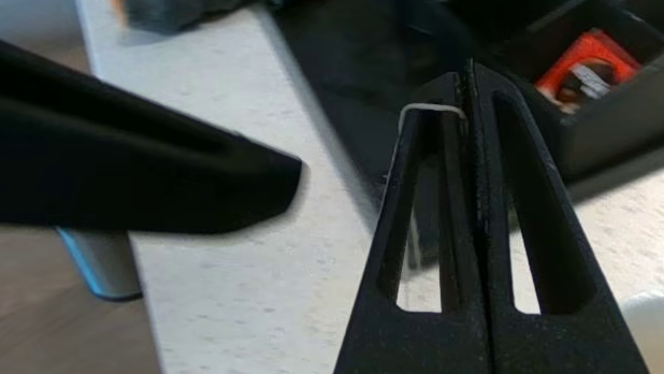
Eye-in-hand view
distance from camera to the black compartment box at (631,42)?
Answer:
40.4 cm or so.
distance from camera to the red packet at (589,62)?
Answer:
42.2 cm or so.
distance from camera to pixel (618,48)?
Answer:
41.6 cm or so.
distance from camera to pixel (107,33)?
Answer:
66.7 cm or so.
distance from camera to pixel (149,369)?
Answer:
140.2 cm or so.
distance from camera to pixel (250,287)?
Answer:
42.2 cm or so.
